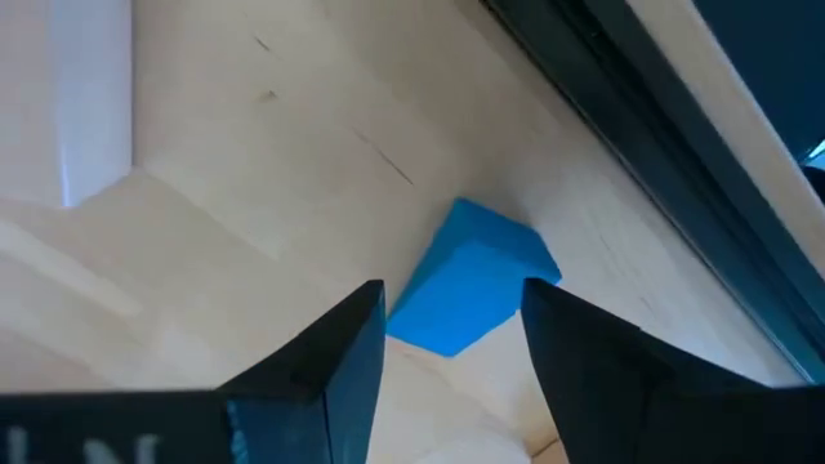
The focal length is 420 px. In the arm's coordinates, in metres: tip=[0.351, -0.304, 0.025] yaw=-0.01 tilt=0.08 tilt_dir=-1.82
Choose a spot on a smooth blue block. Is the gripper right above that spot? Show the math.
Smooth blue block: at (471, 290)
Where the gripper would land: (448, 273)
Gap right in the picture ≈ 0.007 m
Gap up in the picture ≈ -0.006 m
Picture right, in the arm's axes = (cos(yaw), sin(yaw)) = (cos(-0.01), sin(-0.01)) = (1.000, -0.010)
Picture up, in the arm's axes = (-sin(yaw), cos(yaw)) = (0.010, 1.000)
Move = gap right · picture right + gap up · picture up = 0.007 · (1.000, -0.010) + (-0.006) · (0.010, 1.000) = (0.007, -0.006) m
New position = tip + move = (0.351, -0.304) + (0.007, -0.006) = (0.358, -0.310) m
Distance to move = √(0.007² + (-0.006)²) = 0.009 m
Lined up (within 0.02 m)? 0.009 < 0.02, so yes
